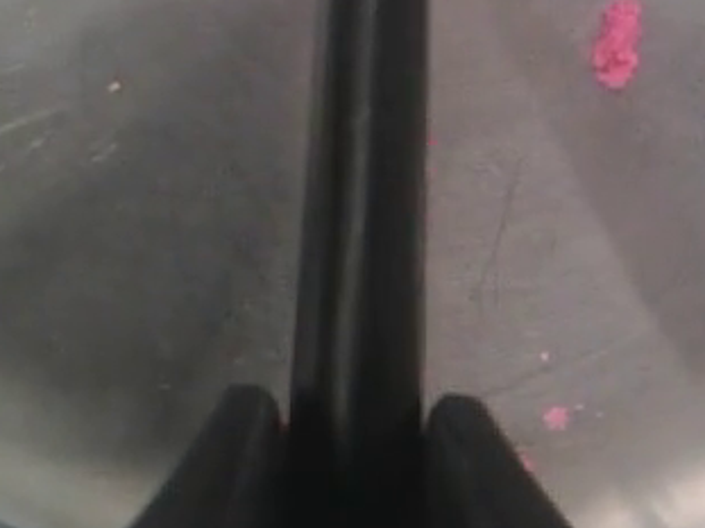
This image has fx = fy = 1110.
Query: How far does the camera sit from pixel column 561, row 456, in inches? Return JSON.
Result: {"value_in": 7.1}
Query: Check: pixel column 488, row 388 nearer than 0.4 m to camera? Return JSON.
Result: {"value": true}
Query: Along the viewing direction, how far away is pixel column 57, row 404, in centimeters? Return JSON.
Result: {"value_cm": 17.1}
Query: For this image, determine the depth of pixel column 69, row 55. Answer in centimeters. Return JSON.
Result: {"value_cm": 16.6}
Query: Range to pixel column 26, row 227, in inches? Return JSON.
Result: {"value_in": 6.6}
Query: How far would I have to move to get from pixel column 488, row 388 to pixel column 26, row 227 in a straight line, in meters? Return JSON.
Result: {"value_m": 0.076}
